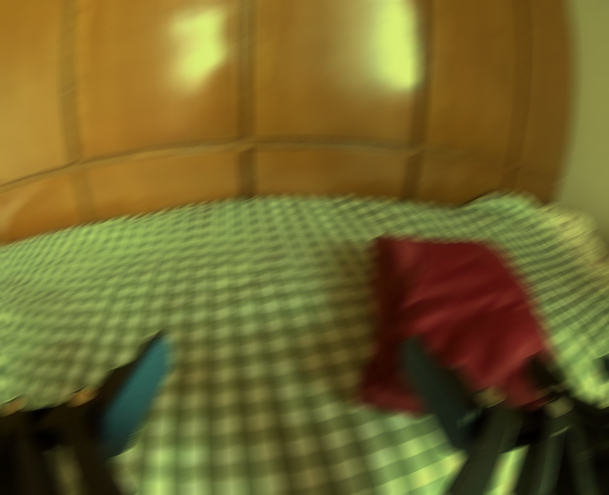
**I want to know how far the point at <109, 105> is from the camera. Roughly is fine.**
About 43 cm.

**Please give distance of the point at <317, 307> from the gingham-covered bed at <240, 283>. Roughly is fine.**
About 11 cm.

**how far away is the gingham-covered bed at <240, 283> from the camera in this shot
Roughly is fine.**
About 37 cm.

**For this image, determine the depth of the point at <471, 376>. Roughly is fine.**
About 18 cm.

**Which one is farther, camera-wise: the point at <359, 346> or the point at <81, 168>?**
The point at <81, 168>.

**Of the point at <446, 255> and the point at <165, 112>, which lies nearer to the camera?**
The point at <446, 255>.

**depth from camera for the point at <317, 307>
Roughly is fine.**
About 33 cm.

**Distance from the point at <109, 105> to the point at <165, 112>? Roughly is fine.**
About 13 cm.

